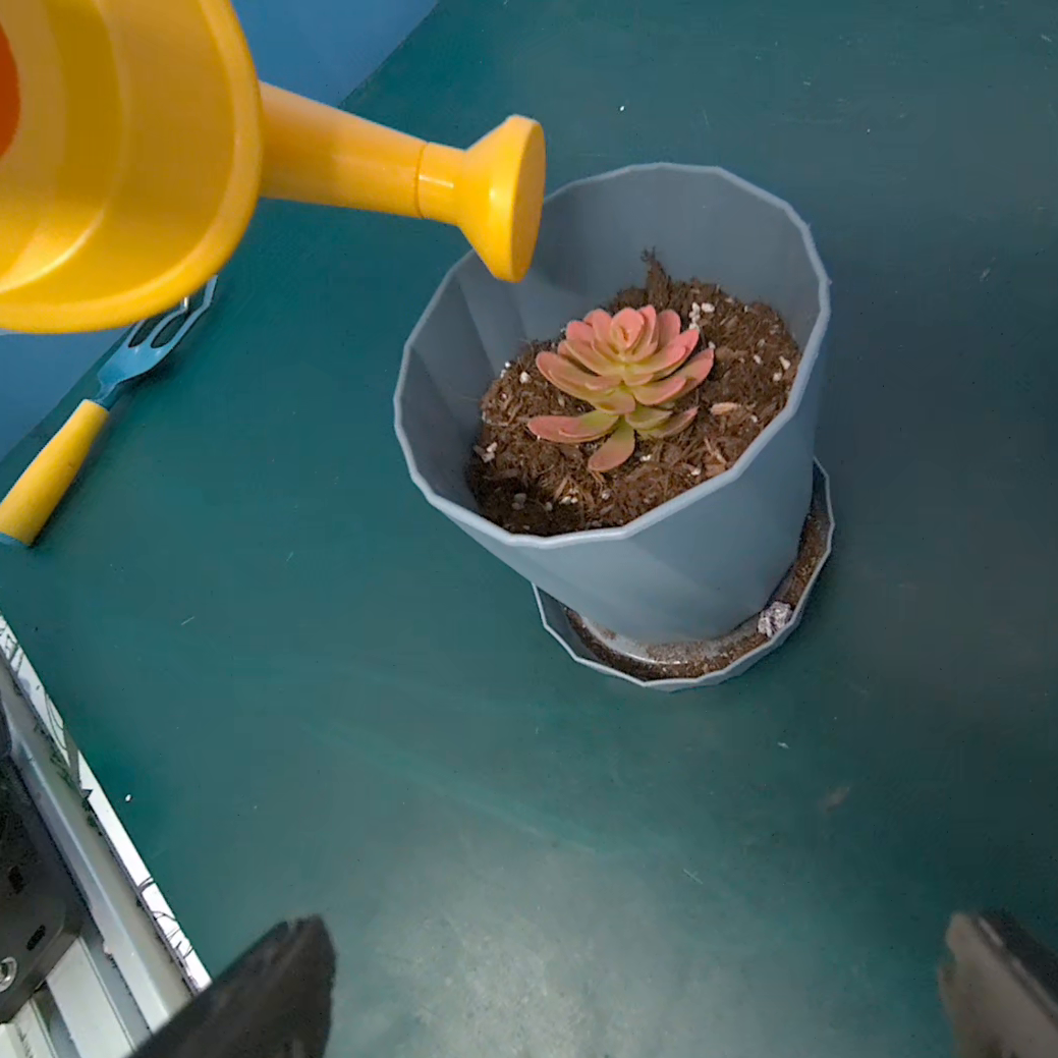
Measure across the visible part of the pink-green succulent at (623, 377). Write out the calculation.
Actual size: about 6.8 cm
Opposite edges: (529, 430), (700, 335)
Size in the image = sqrt((700 - 529)^2 + (430 - 335)^2) = 196 px
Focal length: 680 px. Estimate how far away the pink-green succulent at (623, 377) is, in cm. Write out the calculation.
Depth = focal length * actual size / size in the image = 680 * 6.8 / 196 = 23.6 cm
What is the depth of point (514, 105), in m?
0.524
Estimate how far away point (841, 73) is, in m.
0.431
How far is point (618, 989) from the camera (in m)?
0.252
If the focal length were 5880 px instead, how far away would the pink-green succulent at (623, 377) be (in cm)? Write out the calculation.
Depth = focal length * actual size / size in the image = 5880 * 6.8 / 196 = 204.0 cm
